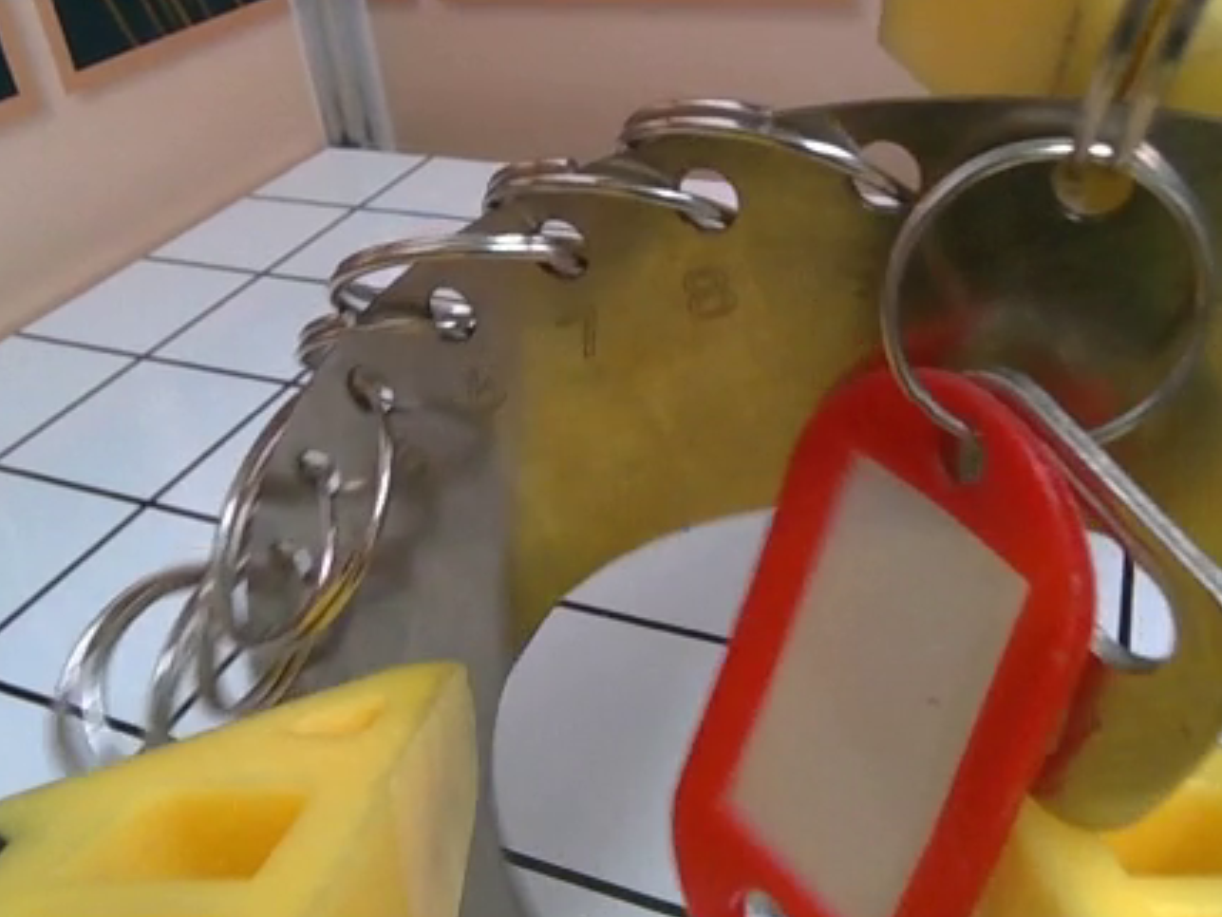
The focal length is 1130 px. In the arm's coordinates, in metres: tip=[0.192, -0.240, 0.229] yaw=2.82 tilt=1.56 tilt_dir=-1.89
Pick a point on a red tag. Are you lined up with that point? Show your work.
Red tag: pixel (887, 713)
Where the gripper would land if it went straight down: (692, 715)
Gap right in the image ≈ 0.013 m
Gap up in the image ≈ -0.019 m
Image right, in the arm's axes = (cos(yaw), sin(yaw)) = (cos(2.82), sin(2.82)) = (-0.949, 0.316)
Image up, in the arm's axes = (-sin(yaw), cos(yaw)) = (-0.316, -0.949)
Move = gap right * image right + gap up * image up = 0.013 * (-0.949, 0.316) + (-0.019) * (-0.316, -0.949) = (-0.006, 0.022) m
Target = tip + move = (0.192, -0.240) + (-0.006, 0.022) = (0.186, -0.218) m
Length of the move = sqrt((-0.006)^2 + 0.022^2) = 0.023 m
Lined up (within 0.02 m)? 0.023 >= 0.02, so no
